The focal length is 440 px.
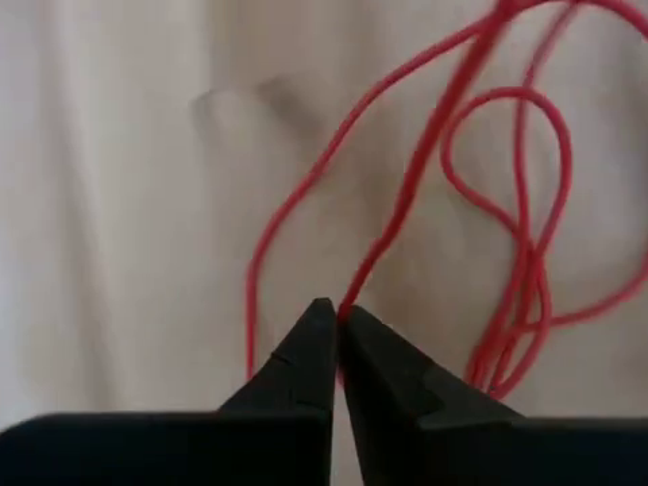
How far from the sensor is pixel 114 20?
0.426 ft

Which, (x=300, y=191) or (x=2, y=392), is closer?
(x=300, y=191)

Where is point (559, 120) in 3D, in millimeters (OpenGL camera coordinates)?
(56, 29, -107)

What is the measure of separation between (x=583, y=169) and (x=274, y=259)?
82 mm

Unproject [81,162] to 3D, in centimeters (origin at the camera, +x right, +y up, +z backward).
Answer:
(-7.9, 2.6, -13.8)

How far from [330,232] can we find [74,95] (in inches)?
3.71

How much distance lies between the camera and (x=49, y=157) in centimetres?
14.0

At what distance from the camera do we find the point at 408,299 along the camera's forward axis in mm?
120

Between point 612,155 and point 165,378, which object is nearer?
point 612,155

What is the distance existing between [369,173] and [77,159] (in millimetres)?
95

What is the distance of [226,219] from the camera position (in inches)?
5.08

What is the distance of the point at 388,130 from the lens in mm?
116

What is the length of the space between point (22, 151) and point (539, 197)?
161 mm

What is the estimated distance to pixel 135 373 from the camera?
0.142 metres

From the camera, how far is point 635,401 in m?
0.111

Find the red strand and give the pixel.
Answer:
(359, 274)

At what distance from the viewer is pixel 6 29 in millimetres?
139

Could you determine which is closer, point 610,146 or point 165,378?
point 610,146
